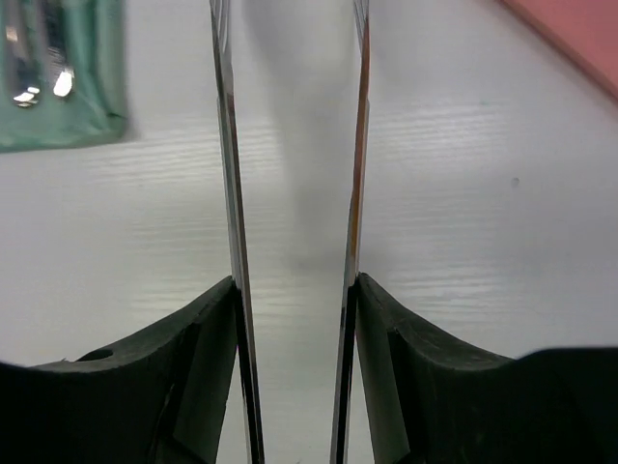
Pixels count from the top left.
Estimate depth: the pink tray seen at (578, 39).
0.185 m.
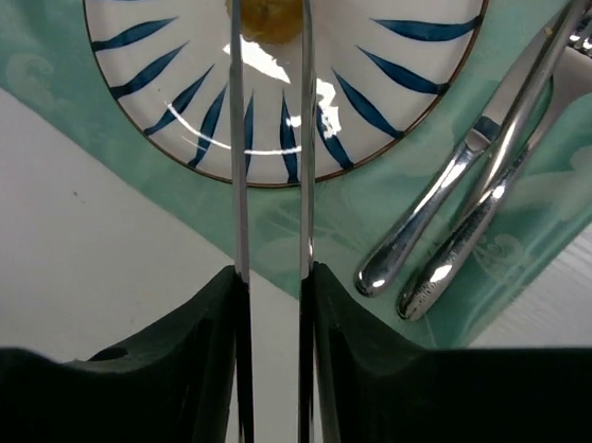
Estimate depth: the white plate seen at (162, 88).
0.224 m.
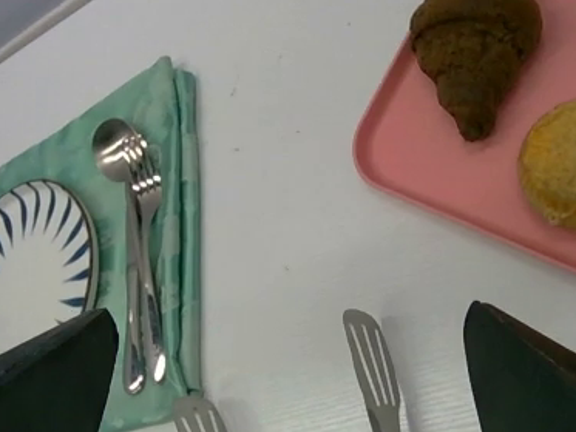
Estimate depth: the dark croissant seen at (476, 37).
0.315 m.
